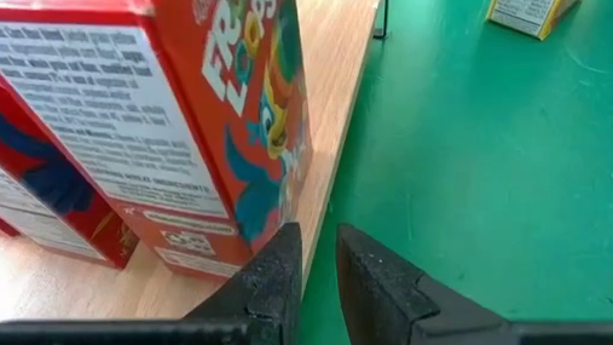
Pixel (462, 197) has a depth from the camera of 8.6 in.
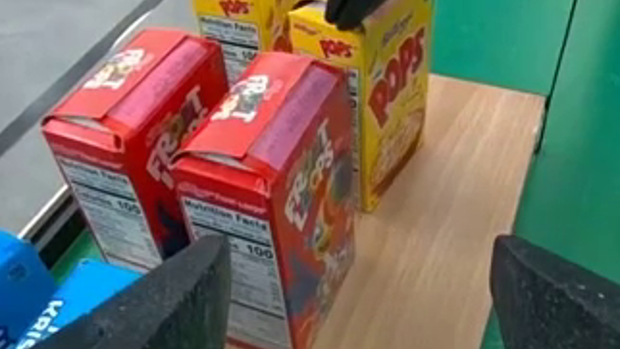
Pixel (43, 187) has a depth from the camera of 67.8 in.
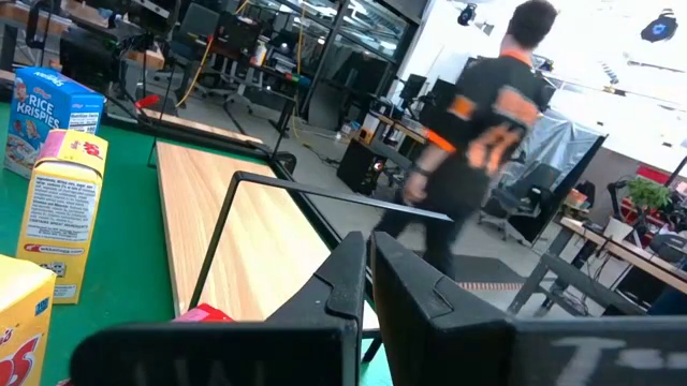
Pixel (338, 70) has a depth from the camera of 165.2 in.
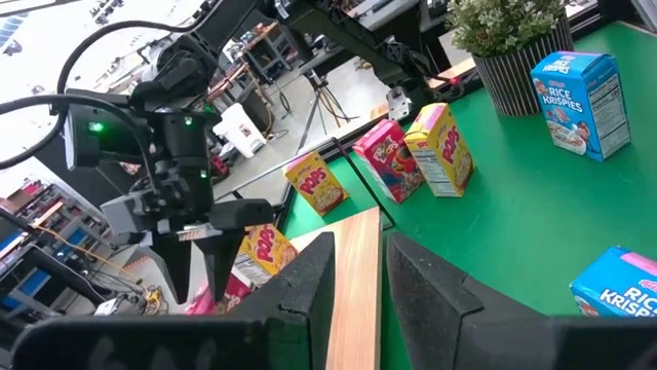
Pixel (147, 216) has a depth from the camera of 12.3 in.
